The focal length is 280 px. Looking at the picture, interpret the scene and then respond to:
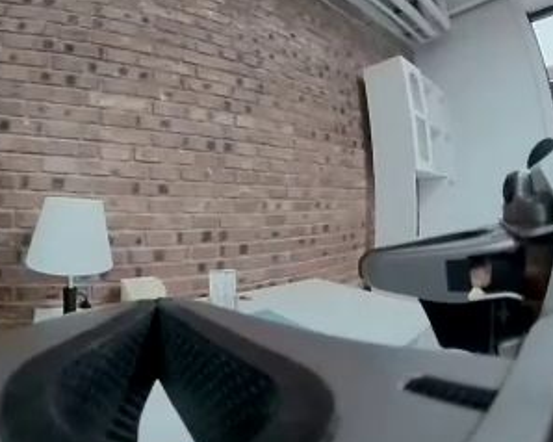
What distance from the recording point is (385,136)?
1681 millimetres

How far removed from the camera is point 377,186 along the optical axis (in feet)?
5.74

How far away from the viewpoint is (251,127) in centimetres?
114.7

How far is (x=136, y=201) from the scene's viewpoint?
0.82m

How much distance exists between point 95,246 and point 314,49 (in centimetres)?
151.5

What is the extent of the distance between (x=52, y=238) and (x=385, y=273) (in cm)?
57.4

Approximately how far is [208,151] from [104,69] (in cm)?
48.1

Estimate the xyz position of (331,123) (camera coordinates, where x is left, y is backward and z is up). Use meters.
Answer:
(-0.315, -1.547, 0.510)

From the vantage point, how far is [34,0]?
48.1 cm

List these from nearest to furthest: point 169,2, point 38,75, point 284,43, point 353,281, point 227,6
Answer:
point 38,75, point 169,2, point 227,6, point 284,43, point 353,281

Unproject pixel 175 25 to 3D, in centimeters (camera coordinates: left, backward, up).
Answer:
(33.0, -86.4, 74.9)

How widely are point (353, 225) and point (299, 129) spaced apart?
2.171 feet

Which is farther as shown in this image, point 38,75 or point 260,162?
point 260,162

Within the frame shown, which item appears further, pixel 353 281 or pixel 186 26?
pixel 353 281

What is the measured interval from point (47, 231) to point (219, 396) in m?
0.58

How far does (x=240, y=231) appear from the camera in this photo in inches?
44.78

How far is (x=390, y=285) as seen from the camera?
0.636ft

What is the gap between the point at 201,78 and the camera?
0.96m

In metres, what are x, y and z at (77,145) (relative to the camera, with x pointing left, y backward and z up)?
(0.578, -0.663, 0.215)

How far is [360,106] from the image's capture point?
5.868 feet

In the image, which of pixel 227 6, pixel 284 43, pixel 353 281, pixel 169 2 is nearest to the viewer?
pixel 169 2

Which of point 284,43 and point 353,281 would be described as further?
point 353,281

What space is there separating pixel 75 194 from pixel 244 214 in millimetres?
653
